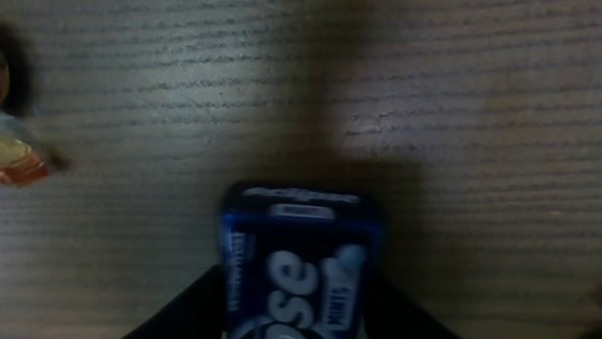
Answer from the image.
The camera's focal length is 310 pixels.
Tell me the distance between the surface at (269, 168) and the surface at (419, 146). Give it in cm.

4.2

Distance of the surface at (419, 146) from the lens, in cm?

8.5

depth from camera for the surface at (170, 93)
Give it in cm.

8.4

Work out how far the surface at (170, 93) is from the surface at (86, 271). Give it in cm.

6.6

Camera distance of the surface at (85, 153), in cm?

8.9

Compare the depth of the surface at (86, 271) and the surface at (134, 22); which is closer to the camera?

surface at (134, 22)

